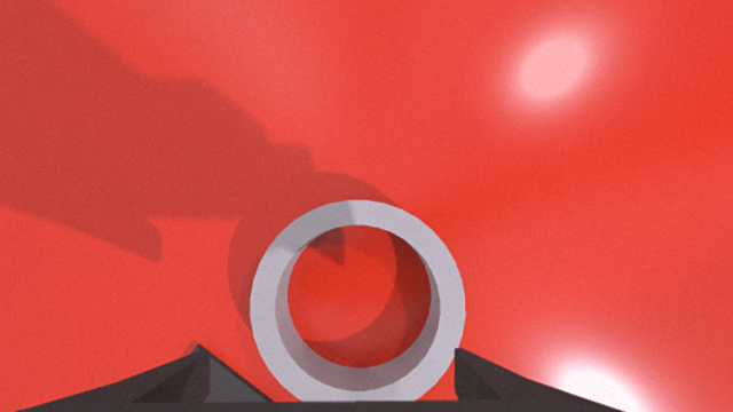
Give the depth of point (554, 353) relative to the camera. (Unit: cm) A rough figure will do. Leave out the unit. 18
I'd like to know the distance between point (373, 369) and point (117, 115). (Unit: cm) A rough figure will do. Leave out the unit. 19
I want to know how far point (117, 115) is from the camera. (Unit: cm) A rough figure will do. Leave out the unit. 19
Is point (31, 354) nearer the camera than point (265, 303), or is it the reverse? point (265, 303)
How far does the camera sit from point (503, 20) in cm? A rough figure will do. Leave out the unit. 19
How much distance lies between point (255, 78) and point (554, 353), point to point in cm? A rough figure will do. Leave out the unit. 21
How far from the camera would you say point (373, 369) is in cm? A rough figure will do. Leave out the unit. 18
